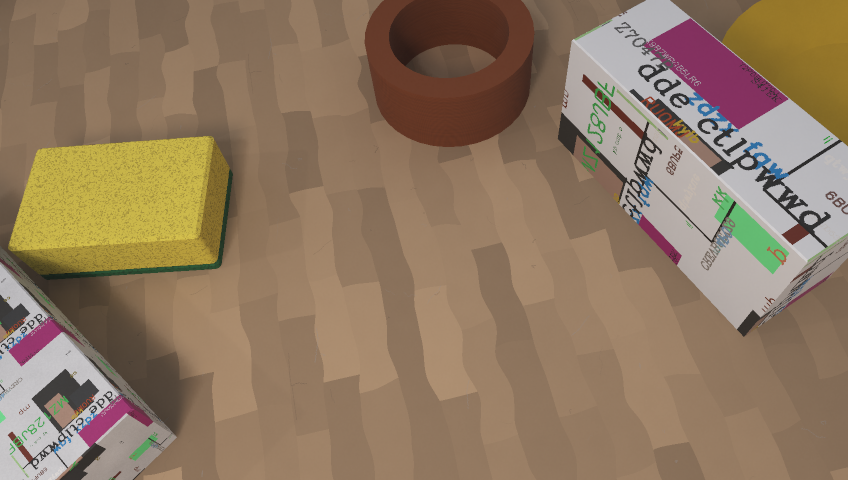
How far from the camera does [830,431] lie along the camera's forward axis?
0.352 m

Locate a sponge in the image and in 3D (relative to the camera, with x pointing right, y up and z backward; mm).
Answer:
[124,209], at (-172, 18, -404)

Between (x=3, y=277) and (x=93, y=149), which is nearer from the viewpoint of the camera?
(x=3, y=277)

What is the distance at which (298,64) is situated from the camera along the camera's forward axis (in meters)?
0.505

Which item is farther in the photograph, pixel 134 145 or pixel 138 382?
pixel 134 145

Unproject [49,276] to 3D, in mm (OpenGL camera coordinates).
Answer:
(-228, -22, -427)

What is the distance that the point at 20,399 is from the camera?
1.101 ft

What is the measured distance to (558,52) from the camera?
491mm

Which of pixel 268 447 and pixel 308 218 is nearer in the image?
pixel 268 447

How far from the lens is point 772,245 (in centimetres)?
31.9

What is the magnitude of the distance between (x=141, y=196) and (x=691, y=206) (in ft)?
1.001

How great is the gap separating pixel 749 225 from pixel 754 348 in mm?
86

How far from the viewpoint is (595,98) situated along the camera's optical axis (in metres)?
0.388

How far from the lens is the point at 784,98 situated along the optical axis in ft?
1.141

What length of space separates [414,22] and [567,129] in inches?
5.10

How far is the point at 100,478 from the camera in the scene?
1.120 ft

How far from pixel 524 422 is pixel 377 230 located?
0.475 ft

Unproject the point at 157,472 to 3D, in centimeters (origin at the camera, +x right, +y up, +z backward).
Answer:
(-14.0, -12.2, -36.8)

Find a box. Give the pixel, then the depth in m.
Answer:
(708,160), 0.333 m
